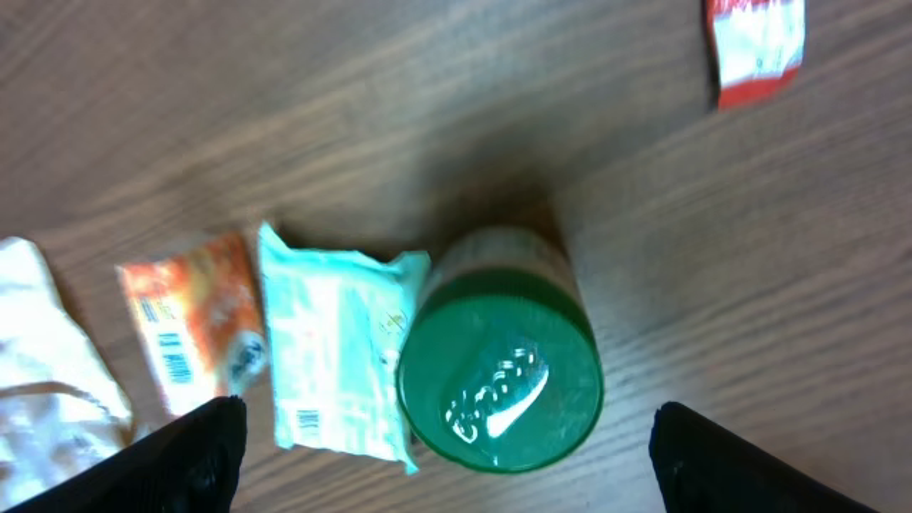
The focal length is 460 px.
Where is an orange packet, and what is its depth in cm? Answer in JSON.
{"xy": [188, 291], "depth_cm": 19.1}
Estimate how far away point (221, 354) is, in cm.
20.9
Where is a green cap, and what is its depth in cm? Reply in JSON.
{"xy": [499, 372], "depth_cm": 13.9}
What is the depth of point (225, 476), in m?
0.088
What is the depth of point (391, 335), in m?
0.206
